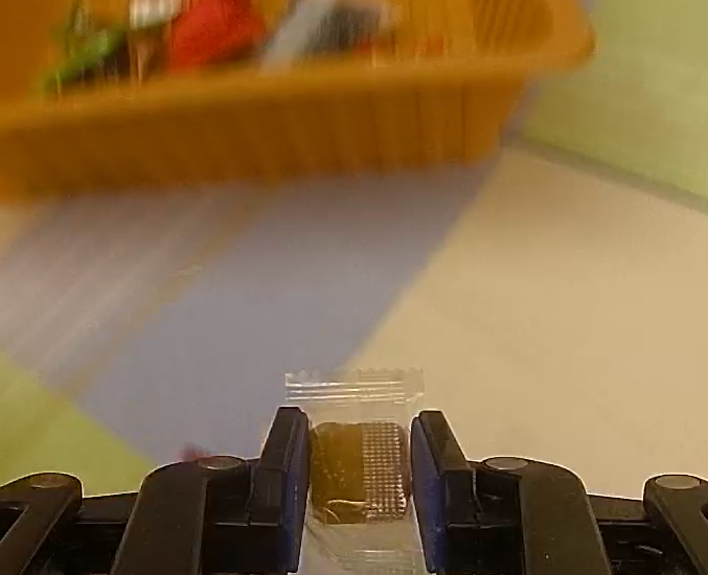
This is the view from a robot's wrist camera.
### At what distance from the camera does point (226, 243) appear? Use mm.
281 millimetres

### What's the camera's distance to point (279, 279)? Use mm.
267 millimetres

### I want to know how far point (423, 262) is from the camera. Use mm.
264 millimetres

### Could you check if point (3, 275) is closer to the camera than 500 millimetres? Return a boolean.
True

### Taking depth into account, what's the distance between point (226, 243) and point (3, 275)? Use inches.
3.6 inches

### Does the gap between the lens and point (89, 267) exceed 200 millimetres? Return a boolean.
True

